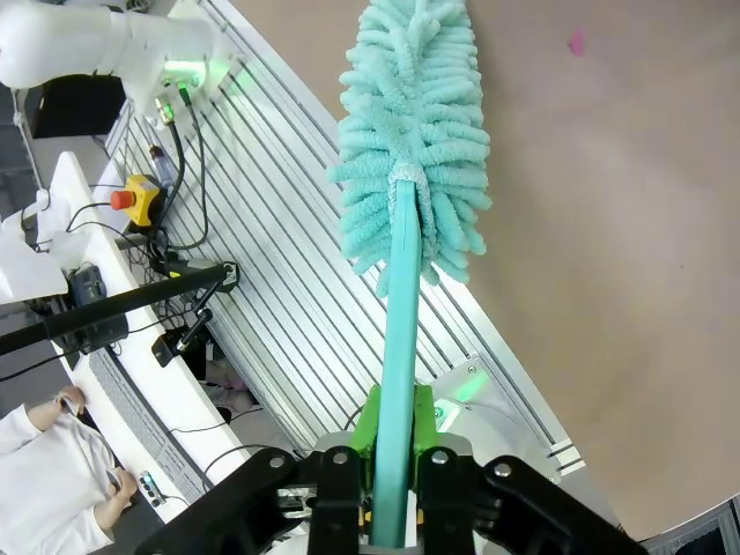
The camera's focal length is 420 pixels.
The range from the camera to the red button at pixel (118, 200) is 67.5 cm.
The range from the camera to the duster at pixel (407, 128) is 15.9 cm.
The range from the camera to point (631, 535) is 35.5 cm.
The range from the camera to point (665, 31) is 22.7 cm.
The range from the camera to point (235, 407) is 72.9 cm.
